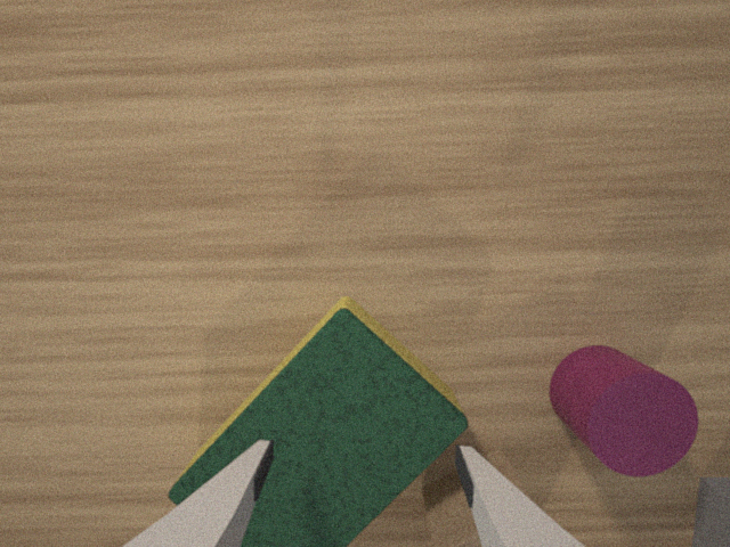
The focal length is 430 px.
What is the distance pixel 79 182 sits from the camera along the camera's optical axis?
0.200 meters

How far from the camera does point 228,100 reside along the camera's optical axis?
0.640 ft

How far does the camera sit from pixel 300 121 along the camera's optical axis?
0.196 m

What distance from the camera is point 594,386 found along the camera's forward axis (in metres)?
0.180

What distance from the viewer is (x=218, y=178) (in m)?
0.200

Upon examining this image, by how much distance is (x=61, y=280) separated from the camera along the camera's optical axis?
0.676ft

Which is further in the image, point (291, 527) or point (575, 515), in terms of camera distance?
point (575, 515)

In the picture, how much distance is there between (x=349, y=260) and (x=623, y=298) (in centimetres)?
13.3

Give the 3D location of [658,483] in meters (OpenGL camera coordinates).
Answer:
(0.150, -0.108, -0.220)

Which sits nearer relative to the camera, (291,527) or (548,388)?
(291,527)

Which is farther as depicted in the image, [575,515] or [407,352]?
[575,515]

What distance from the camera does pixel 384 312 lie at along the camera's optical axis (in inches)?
8.19

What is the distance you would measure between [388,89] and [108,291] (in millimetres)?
163

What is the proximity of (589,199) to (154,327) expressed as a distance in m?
0.216

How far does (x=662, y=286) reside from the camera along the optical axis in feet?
0.676

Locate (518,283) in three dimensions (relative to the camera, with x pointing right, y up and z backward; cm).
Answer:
(7.4, -0.5, -20.6)

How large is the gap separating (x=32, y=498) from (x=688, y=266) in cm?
34.7
